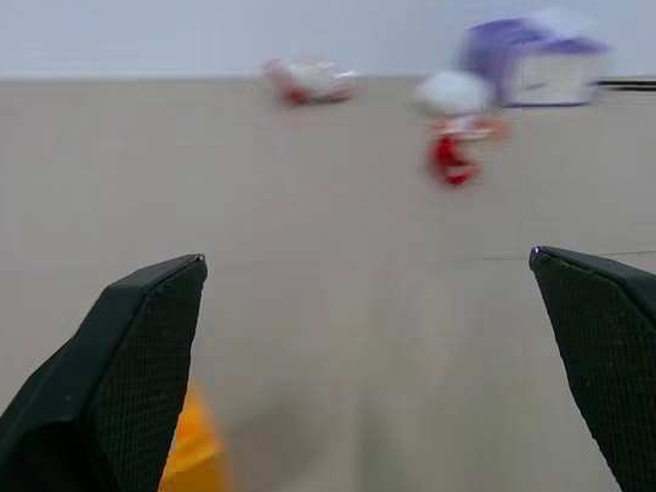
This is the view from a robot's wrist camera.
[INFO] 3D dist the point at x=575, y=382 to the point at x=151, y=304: 7.6 cm
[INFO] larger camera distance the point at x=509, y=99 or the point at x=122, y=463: The point at x=509, y=99
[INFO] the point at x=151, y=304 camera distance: 7.4 cm
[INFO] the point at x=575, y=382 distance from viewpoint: 8.6 cm
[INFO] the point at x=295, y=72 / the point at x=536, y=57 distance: 25.4 cm
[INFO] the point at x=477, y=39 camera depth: 54.3 cm
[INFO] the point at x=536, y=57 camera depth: 48.3 cm
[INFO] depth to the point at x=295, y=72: 51.7 cm
